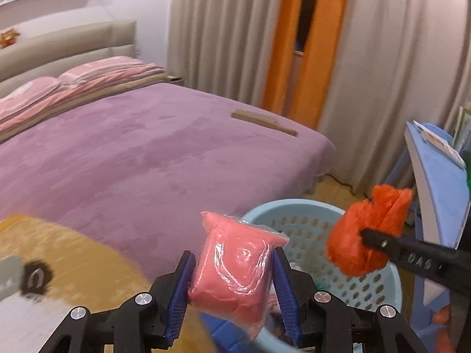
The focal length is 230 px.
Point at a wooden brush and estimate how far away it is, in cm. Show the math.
Location: (262, 121)
Edges: (232, 111), (297, 131)
Size in the image = √((297 - 232)² + (131 - 111)²) = 68 px
Real size ≈ 33.7 cm
Distance from the camera = focal length × real size / size in the image = 230 × 33.7 / 68 = 114.0 cm
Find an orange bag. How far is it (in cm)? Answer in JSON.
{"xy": [348, 242], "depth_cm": 19.7}
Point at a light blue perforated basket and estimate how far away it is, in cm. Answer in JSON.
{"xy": [374, 286], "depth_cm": 30.0}
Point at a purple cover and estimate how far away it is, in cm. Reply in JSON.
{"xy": [116, 163], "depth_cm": 67.2}
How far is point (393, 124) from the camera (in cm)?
123.2
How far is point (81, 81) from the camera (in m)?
1.082
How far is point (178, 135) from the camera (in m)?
0.857
